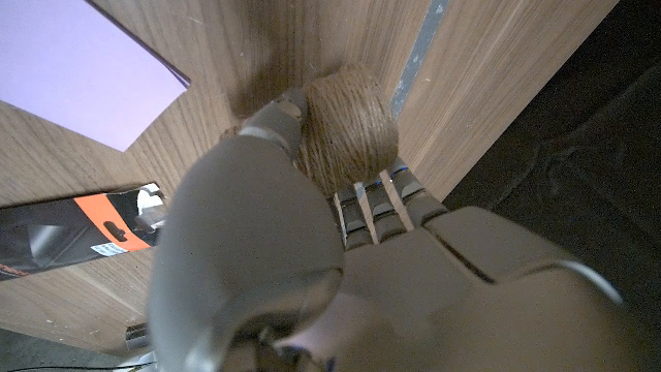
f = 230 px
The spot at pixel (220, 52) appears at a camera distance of 0.156 m.
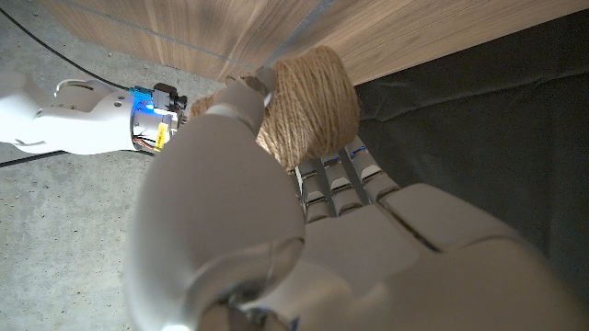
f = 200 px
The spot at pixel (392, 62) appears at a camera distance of 0.451 m.
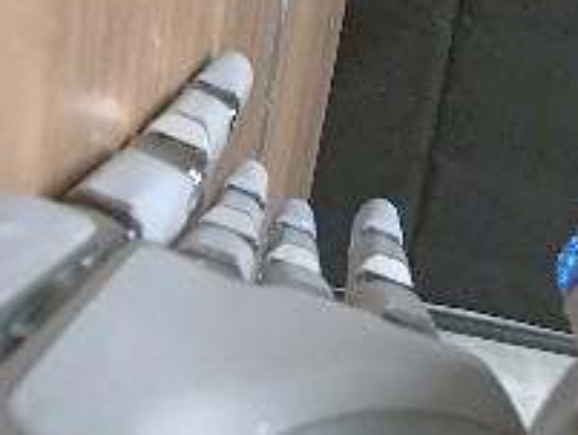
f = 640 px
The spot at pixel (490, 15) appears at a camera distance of 0.511 m.
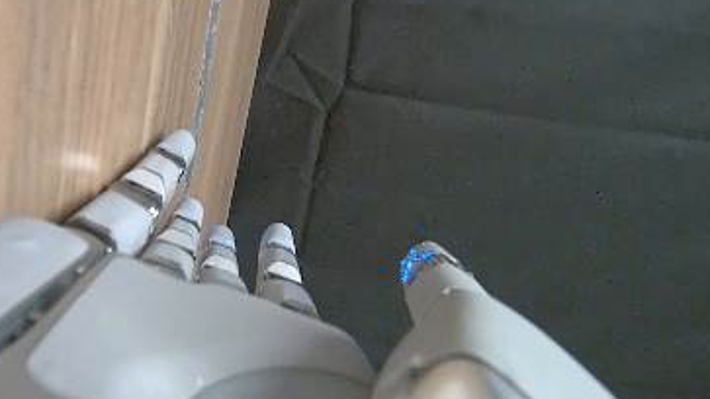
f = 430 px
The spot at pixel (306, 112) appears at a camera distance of 0.520 m.
